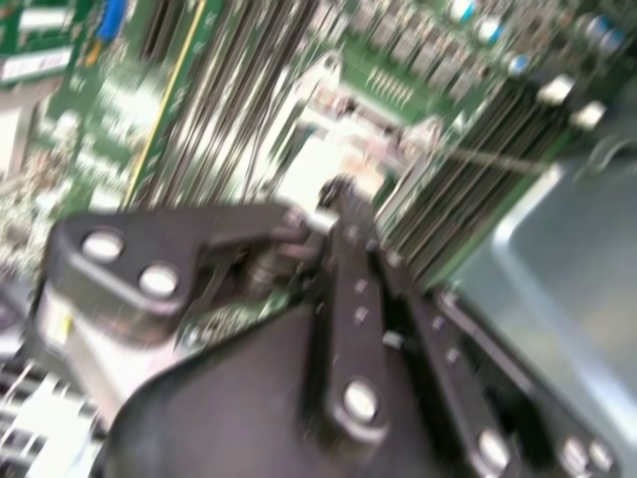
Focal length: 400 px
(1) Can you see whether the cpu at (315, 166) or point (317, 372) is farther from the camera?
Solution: The cpu at (315, 166).
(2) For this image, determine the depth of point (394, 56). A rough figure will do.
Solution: Roughly 166 mm.
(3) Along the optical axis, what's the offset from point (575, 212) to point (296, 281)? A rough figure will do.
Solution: Roughly -60 mm.
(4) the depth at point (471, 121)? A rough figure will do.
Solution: Roughly 186 mm.
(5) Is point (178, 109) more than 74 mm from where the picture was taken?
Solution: Yes.
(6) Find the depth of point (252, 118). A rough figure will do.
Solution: Roughly 182 mm.
